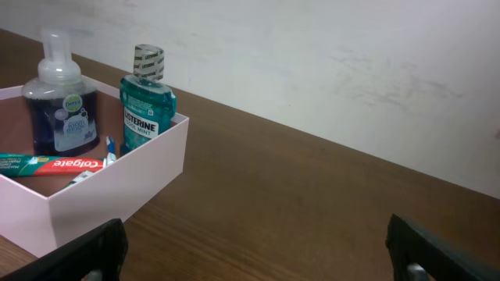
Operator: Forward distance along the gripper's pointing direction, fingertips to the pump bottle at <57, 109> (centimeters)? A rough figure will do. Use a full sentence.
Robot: The approach depth from the fingertips to the pump bottle at <57, 109> is about 23 centimeters.
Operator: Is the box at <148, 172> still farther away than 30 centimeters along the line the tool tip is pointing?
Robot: no
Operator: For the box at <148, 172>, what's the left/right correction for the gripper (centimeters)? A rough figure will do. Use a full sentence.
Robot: Measured left/right from the fingertips, the box at <148, 172> sits 12 centimeters to the left.
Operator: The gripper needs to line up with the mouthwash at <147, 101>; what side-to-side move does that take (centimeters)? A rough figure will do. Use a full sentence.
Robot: The lateral move that lines the hand up with the mouthwash at <147, 101> is 12 centimeters to the left.
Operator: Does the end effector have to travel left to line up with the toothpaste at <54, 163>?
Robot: yes
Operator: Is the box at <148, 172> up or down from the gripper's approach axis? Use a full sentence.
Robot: To aim directly at the box at <148, 172>, the end effector must shift, in its own frame, down.
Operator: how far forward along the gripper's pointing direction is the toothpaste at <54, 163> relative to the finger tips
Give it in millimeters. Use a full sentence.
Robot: Ignoring sideways offset, the toothpaste at <54, 163> is ahead of the fingertips along the approach axis by 199 millimeters.
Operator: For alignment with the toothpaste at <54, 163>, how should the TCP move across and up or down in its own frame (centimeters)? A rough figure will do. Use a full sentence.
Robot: The alignment correction needed for the toothpaste at <54, 163> in gripper coordinates is 24 centimeters to the left and 9 centimeters down.
